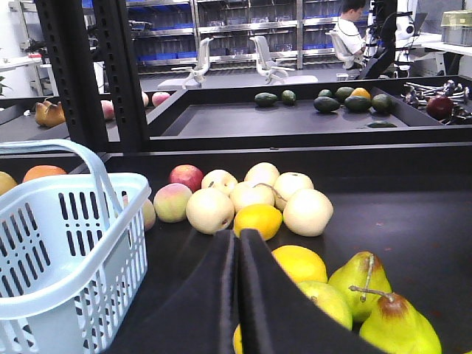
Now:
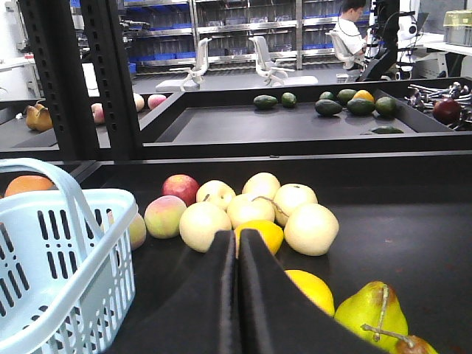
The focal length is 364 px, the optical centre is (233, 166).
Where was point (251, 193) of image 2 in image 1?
[253, 181]
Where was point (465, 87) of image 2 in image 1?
[459, 85]
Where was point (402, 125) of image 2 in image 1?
[396, 120]
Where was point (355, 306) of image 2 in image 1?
[345, 273]
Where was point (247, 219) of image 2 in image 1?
[248, 203]
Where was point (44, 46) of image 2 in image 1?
[58, 45]
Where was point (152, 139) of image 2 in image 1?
[158, 133]
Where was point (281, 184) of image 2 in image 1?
[280, 173]
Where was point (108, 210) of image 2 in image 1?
[123, 192]
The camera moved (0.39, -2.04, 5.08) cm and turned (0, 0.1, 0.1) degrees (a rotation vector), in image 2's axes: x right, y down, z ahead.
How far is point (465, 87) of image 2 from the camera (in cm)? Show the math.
In image 1: (459, 85)
Lens distortion: small
Corrected for the turn = (459, 85) rotated by (0, -0.1, -0.1) degrees = (458, 85)
Shift in x = 458 - 465 = -7 px, too small to triangulate
Depth ≈ 138.4 cm
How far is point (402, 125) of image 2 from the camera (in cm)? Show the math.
In image 1: (396, 120)
Lens distortion: small
Corrected for the turn = (396, 120) rotated by (0, -0.1, -0.1) degrees = (395, 120)
Shift in x = 395 - 402 = -7 px, too small to triangulate
Depth ≈ 117.7 cm
